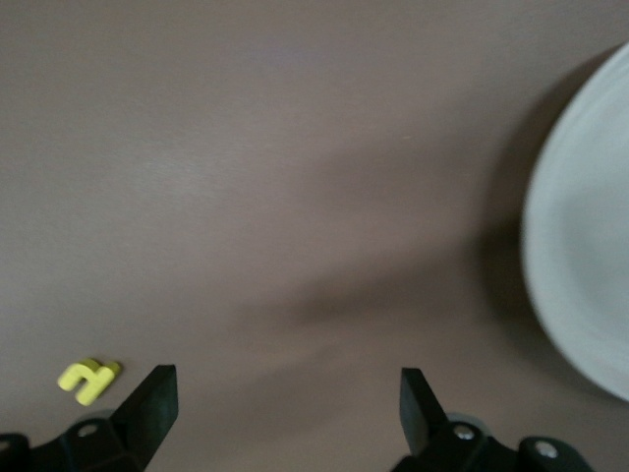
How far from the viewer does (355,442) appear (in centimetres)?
23.6

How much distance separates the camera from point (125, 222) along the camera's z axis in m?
0.22

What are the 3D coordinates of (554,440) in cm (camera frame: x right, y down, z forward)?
(6.2, 5.3, 9.8)

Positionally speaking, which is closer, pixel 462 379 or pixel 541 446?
pixel 541 446

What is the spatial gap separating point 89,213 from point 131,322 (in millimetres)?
69

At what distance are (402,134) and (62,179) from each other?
0.628 feet

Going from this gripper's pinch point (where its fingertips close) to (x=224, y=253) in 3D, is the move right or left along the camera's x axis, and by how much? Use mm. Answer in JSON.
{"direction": "left", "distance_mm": 42}

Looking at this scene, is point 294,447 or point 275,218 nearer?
point 275,218

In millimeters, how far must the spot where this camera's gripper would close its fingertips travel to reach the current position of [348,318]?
64

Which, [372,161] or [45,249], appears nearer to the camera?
[372,161]

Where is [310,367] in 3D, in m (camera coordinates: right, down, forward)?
(-0.004, 0.078, 0.227)

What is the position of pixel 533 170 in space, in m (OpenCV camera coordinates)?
(0.111, -0.034, 0.193)

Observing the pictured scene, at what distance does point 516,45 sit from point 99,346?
28.8cm

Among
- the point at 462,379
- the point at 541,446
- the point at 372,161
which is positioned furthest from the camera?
the point at 462,379

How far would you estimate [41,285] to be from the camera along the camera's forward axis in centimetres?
23.0

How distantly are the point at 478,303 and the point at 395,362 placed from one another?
0.06 m

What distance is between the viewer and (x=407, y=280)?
21.1 cm

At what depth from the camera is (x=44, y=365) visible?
0.24m

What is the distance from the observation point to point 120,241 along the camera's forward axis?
22.0cm

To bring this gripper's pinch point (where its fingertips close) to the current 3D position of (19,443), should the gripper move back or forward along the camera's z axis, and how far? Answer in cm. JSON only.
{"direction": "back", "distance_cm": 6.4}

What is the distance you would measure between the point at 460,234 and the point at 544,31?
10.5cm

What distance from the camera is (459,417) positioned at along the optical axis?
22.5 cm

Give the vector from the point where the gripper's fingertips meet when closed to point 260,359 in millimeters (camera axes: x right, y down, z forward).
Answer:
(-23, 14, 65)

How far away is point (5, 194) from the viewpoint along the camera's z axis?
0.720ft

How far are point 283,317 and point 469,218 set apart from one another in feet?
0.38

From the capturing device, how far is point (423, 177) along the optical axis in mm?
199

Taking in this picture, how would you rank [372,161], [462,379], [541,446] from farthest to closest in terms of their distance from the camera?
[462,379] → [372,161] → [541,446]
